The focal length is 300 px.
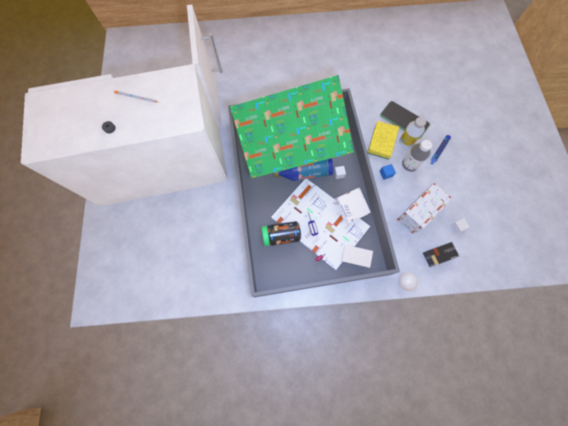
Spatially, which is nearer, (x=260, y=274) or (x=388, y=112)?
(x=260, y=274)

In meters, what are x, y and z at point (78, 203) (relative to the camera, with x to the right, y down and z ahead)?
(-1.325, -0.062, 1.942)

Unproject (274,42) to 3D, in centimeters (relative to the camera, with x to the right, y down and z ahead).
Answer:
(-3.6, -64.7, 114.1)

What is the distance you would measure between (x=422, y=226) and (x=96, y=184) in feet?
2.962

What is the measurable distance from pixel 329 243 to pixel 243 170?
0.359 m

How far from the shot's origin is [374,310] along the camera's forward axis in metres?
1.721

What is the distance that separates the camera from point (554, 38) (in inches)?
57.86

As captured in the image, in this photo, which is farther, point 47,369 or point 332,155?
point 47,369

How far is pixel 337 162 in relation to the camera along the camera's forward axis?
0.982 metres

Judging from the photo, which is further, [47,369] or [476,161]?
[47,369]

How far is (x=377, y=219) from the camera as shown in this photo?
89.0 cm

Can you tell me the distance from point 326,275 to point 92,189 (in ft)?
2.304

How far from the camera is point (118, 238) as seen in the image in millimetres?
918

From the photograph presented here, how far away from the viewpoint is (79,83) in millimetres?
738

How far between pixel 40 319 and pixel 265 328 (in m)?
1.294

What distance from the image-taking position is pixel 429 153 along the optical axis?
887mm

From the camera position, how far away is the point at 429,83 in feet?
3.528
